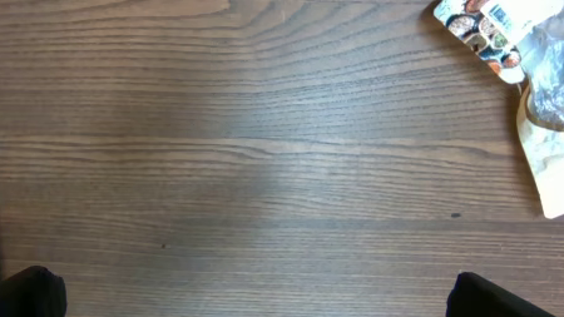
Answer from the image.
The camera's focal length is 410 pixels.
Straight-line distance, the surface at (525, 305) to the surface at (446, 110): 32.1cm.
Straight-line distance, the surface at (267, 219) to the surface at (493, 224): 20.7cm.
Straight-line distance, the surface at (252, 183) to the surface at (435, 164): 16.6cm.
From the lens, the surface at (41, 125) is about 34.1cm away.
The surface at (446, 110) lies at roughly 37.6cm from the camera.
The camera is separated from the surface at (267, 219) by 36.6cm.
